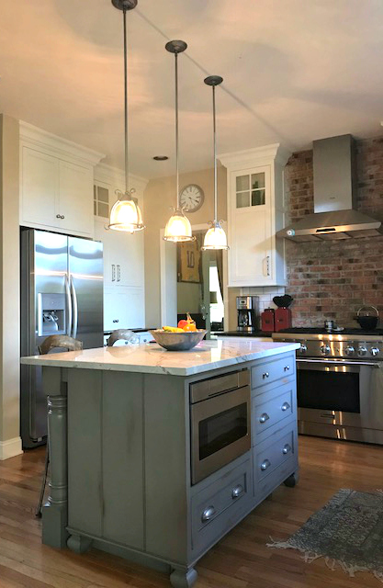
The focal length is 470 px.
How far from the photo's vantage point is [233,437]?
7.63 ft

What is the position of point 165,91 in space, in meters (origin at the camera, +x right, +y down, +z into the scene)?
(-0.19, -1.50, 3.46)

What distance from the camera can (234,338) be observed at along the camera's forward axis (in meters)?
4.73

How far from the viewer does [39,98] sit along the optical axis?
353 cm

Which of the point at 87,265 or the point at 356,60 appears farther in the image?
the point at 87,265

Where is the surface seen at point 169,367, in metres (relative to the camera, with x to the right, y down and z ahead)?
(-0.09, 0.30, 1.90)

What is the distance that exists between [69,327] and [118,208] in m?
1.95

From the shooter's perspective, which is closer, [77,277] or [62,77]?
[62,77]

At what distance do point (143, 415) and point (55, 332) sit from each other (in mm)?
2265

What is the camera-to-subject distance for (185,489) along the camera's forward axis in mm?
1921

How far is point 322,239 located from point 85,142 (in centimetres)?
252

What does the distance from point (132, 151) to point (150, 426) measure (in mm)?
3443

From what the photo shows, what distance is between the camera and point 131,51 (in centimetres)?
294

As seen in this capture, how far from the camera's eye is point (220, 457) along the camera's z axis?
2.18 m

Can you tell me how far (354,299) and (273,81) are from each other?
2269 millimetres

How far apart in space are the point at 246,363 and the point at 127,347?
80 cm

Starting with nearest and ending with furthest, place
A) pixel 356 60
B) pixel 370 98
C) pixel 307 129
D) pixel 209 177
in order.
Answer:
pixel 356 60, pixel 370 98, pixel 307 129, pixel 209 177

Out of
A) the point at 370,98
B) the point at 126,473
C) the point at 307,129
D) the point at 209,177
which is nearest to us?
the point at 126,473

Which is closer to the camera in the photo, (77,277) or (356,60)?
(356,60)

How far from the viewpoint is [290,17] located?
8.54 ft

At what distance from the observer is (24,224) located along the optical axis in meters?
3.97

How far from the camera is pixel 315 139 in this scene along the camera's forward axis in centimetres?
455

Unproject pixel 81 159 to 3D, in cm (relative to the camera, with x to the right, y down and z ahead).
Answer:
(-109, -134, 464)
